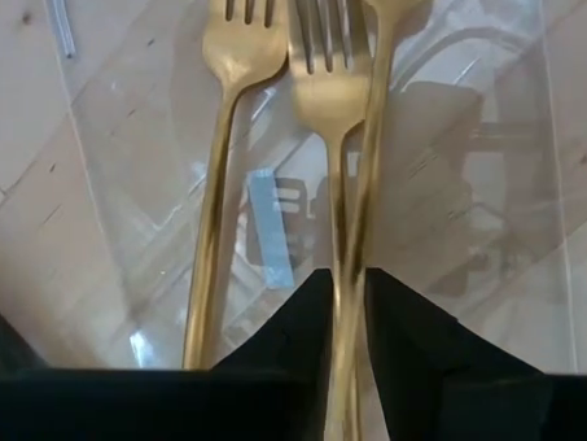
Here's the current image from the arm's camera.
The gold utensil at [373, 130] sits 0.04 m from the gripper's fingertips.
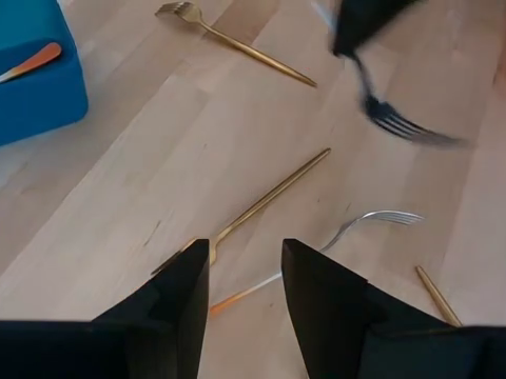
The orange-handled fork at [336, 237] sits 0.18 m from the gripper's fingertips.
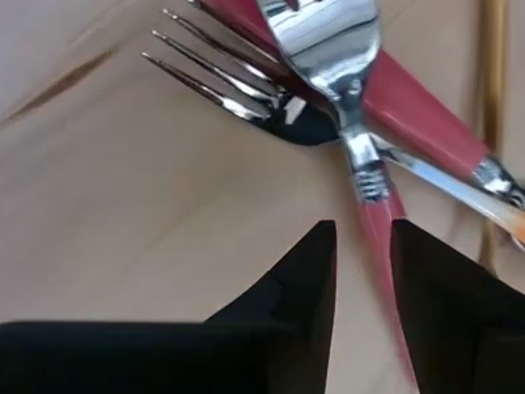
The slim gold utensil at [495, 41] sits 0.08 m from the gripper's fingertips.
